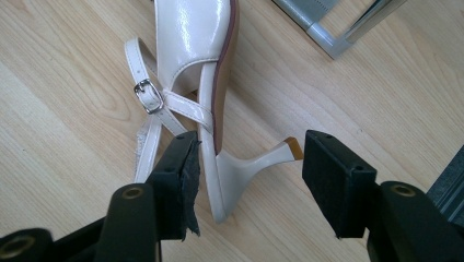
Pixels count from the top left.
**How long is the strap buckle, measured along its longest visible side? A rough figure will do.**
2cm

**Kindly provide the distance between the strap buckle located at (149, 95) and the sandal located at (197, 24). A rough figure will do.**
5cm

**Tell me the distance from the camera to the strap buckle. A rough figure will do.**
13cm

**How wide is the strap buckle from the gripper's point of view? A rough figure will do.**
1cm

